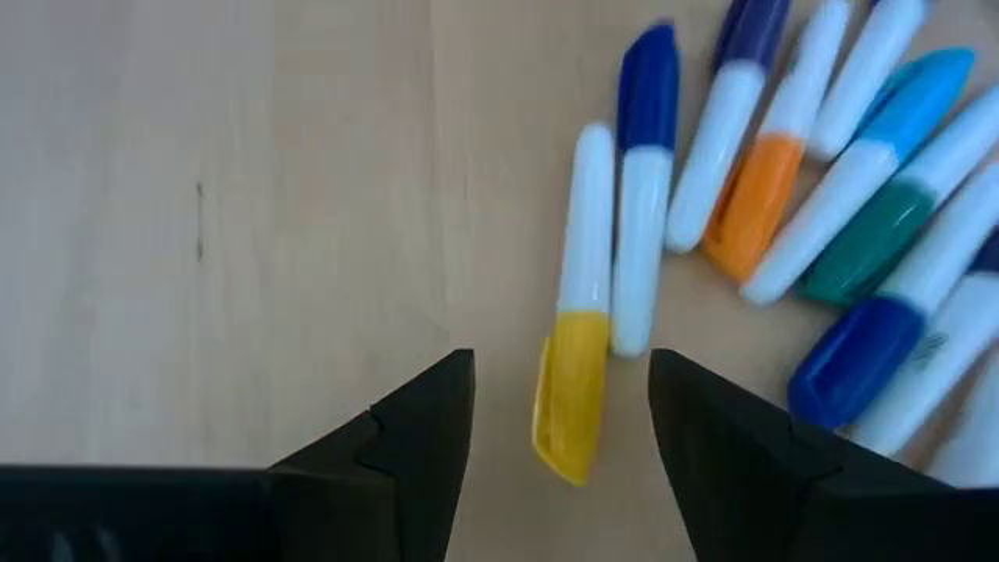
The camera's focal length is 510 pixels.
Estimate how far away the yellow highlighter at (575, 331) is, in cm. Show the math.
True size: about 8.8 cm
Endpoints: (561, 475), (597, 124)
Apparent size = sqrt((597 - 561)^2 + (475 - 124)^2) = 353 px
Distance from the camera = focal length * true size / apparent size = 510 * 8.8 / 353 = 12.7 cm
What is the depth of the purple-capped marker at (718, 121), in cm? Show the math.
True size: about 1.2 cm
Endpoints: (702, 116), (745, 130)
Apparent size = sqrt((745 - 702)^2 + (130 - 116)^2) = 45 px
Distance from the camera = focal length * true size / apparent size = 510 * 1.2 / 45 = 13.6 cm
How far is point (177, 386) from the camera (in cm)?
12.6
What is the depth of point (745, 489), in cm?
6.8
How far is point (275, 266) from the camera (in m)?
0.133
